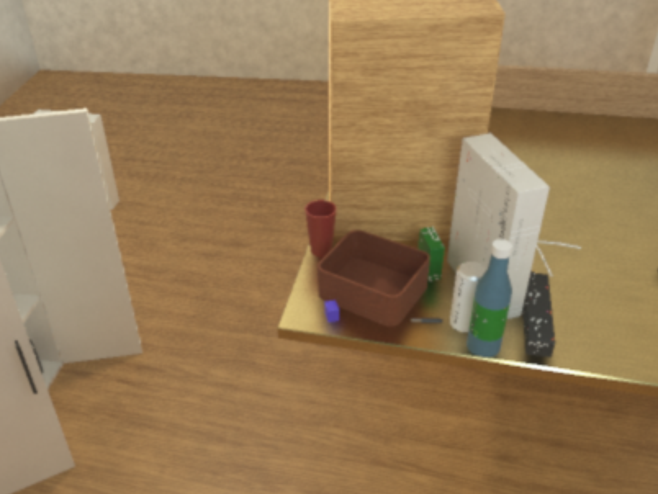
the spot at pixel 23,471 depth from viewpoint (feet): 6.3
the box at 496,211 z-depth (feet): 4.2
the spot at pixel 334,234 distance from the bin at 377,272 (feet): 0.5
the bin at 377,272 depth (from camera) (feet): 4.9
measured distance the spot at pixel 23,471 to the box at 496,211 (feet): 4.9
